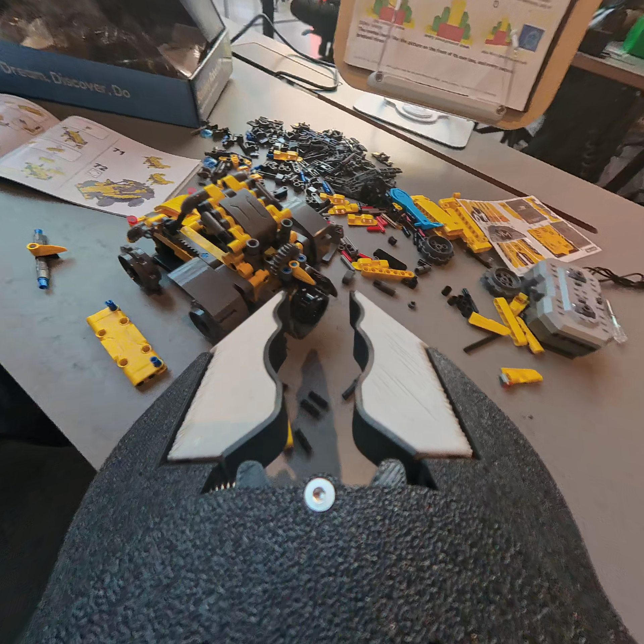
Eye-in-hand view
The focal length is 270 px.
Work out how far pixel (x=250, y=230) is from pixel (x=56, y=72). Answer in millimeters. Format: JSON
Answer:
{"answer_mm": 412}
Not the pixel distance, the real one: how far is pixel (x=330, y=473) from pixel (x=466, y=70) in millimeters? Format: JSON
Answer:
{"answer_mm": 560}
Does pixel (x=56, y=72) sit beyond the 220 millimeters mark from the camera? Format: JSON
Answer:
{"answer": true}
